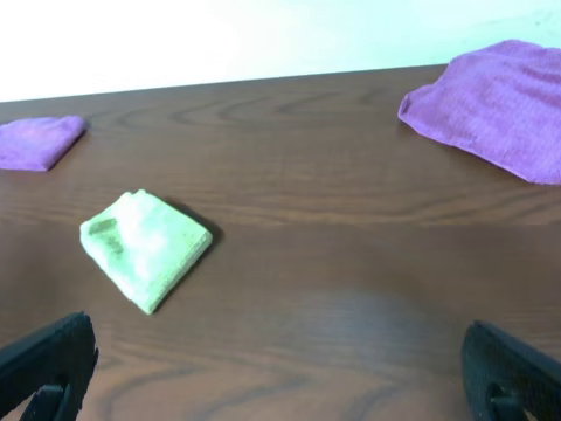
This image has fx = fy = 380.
distance camera to pixel (347, 244): 43.9 centimeters
distance camera to pixel (350, 81): 65.9 centimeters
distance camera to pixel (157, 268): 42.0 centimeters
distance camera to pixel (311, 73): 70.6 centimeters
distance camera to pixel (104, 264): 44.0 centimeters
distance camera to pixel (438, 177): 48.4 centimeters
camera range to pixel (220, 32): 68.2 centimeters
pixel (347, 244) ↔ pixel (438, 177) distance: 15.5 centimeters
